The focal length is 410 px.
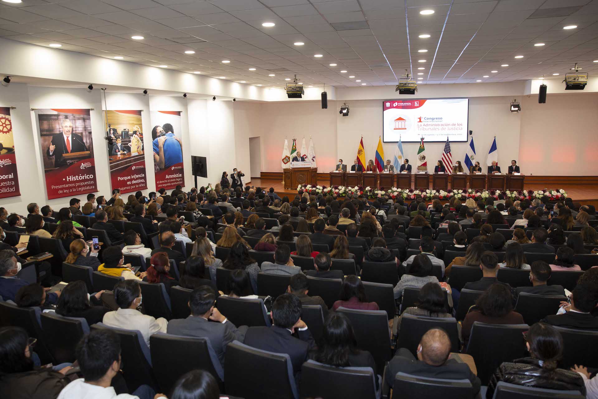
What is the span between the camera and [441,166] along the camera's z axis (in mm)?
16531

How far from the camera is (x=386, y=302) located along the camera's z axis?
4.16m

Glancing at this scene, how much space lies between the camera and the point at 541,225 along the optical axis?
293 inches

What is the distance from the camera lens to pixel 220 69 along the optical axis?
11.5m

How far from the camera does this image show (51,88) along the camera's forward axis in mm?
9766

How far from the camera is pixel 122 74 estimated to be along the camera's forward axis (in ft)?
32.6

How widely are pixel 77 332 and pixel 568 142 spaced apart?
19.0 meters

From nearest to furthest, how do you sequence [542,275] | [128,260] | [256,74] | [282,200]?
[542,275] < [128,260] < [282,200] < [256,74]

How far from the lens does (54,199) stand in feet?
32.4

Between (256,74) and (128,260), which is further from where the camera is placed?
(256,74)

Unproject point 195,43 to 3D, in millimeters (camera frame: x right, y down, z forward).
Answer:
(-2006, -3004, 7910)

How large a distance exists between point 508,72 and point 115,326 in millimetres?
14054

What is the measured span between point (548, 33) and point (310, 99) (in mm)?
11024

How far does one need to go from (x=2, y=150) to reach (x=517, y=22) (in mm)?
9841

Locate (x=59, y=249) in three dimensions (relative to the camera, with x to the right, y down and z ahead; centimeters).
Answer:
(-346, 72, 593)

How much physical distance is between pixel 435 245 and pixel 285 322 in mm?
3895

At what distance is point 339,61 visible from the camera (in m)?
10.4

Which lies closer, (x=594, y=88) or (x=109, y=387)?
(x=109, y=387)

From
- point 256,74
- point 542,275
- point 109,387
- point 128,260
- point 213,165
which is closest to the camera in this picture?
point 109,387

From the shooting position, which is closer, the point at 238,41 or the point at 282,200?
the point at 238,41

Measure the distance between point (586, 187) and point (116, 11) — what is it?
57.7ft

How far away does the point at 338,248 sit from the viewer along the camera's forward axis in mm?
5223

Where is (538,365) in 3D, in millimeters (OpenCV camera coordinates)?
(1442, 996, 2465)
